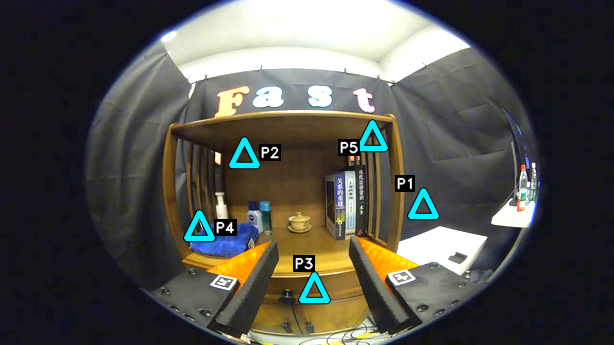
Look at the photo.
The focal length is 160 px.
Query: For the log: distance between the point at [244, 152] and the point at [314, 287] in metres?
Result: About 0.629 metres.
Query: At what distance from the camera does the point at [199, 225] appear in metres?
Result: About 0.378 metres.
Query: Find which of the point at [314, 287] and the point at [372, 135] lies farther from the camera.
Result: The point at [372, 135].
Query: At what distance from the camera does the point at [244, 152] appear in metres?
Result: About 0.631 metres.
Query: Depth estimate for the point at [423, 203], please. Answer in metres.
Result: About 0.982 metres.
